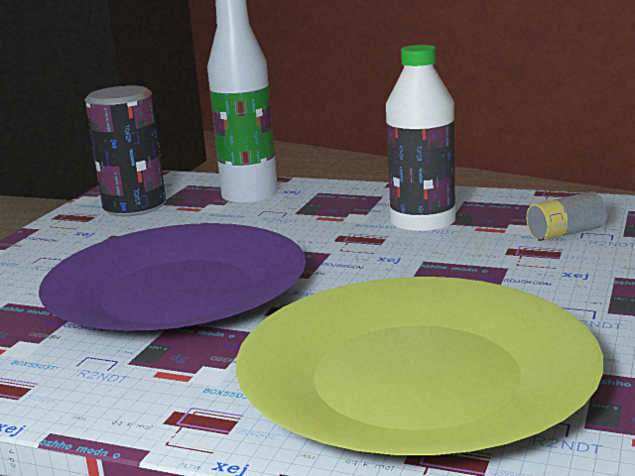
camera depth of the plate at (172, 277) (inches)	30.7
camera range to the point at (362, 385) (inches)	23.4
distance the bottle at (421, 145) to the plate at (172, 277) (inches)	9.7
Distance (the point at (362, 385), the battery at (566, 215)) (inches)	11.7
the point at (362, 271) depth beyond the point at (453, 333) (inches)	4.8
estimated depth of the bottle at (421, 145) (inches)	32.4
